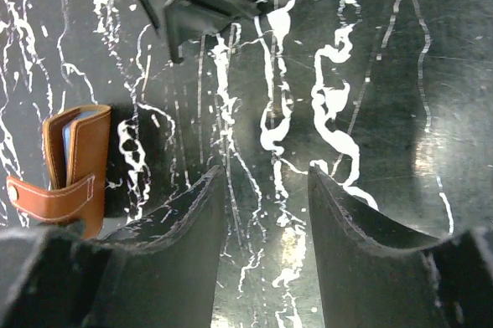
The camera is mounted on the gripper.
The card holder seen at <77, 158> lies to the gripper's left.
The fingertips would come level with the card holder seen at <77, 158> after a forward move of 49mm.
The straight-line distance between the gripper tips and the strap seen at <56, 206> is 147mm.
